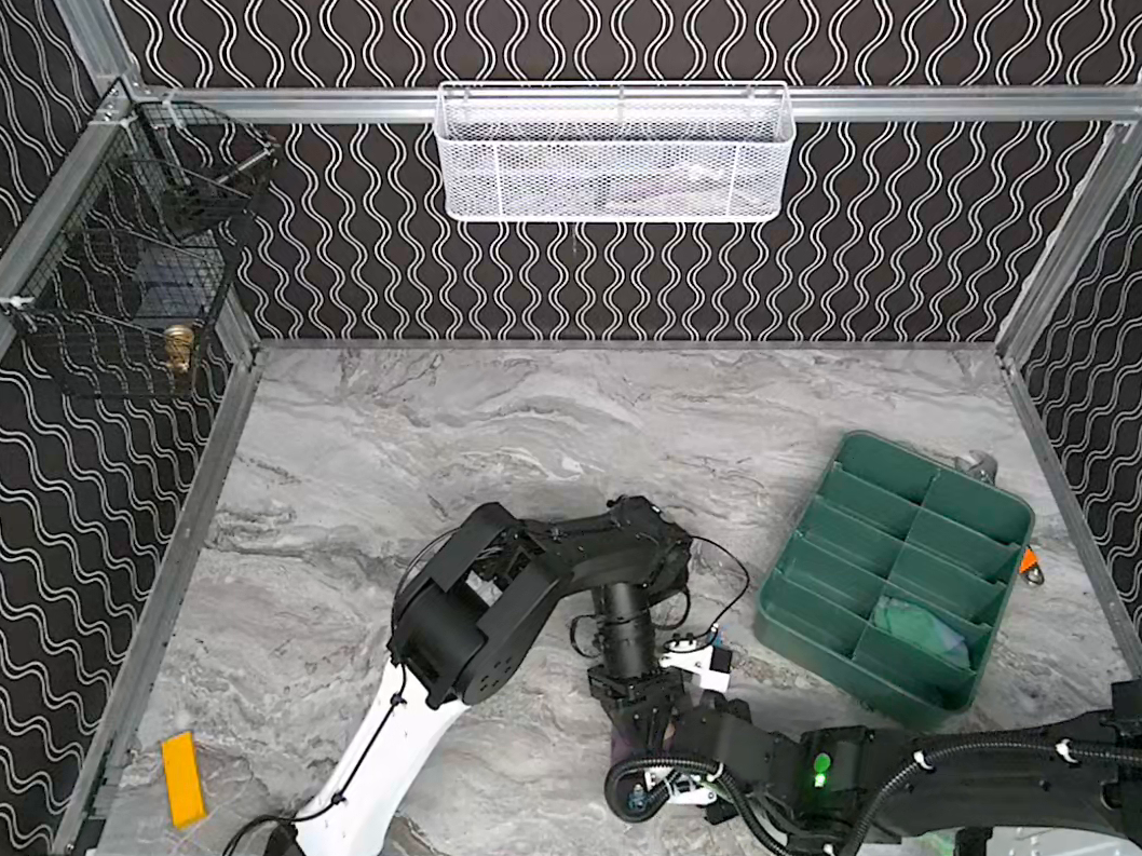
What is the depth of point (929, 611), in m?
0.888
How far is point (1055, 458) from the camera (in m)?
1.160
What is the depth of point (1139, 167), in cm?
99.1
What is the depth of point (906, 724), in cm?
88.6
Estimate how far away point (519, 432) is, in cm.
112.7
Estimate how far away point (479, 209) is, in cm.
91.9
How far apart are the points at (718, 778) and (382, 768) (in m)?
0.258
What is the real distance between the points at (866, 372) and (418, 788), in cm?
83.1
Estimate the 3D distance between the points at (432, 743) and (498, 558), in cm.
15.5
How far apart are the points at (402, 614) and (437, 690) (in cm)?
6.2
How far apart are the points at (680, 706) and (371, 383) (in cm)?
65.6
